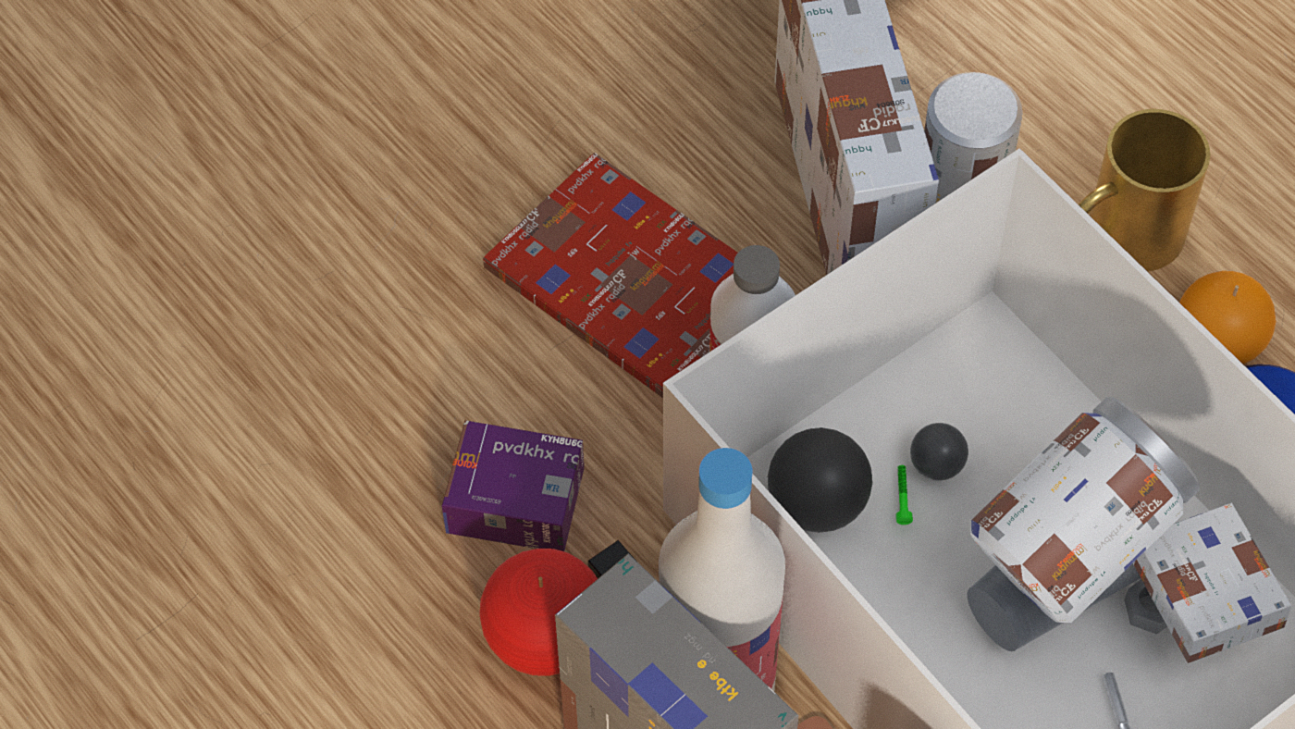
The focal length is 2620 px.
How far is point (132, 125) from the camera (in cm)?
197.5
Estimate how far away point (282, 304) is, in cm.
189.1
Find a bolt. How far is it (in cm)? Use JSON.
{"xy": [904, 512], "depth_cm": 178.4}
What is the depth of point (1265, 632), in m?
1.677
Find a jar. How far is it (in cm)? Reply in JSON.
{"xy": [1085, 509], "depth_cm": 161.3}
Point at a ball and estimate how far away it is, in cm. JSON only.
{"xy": [820, 479], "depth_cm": 173.5}
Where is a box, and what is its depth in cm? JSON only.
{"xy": [851, 123], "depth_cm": 176.3}
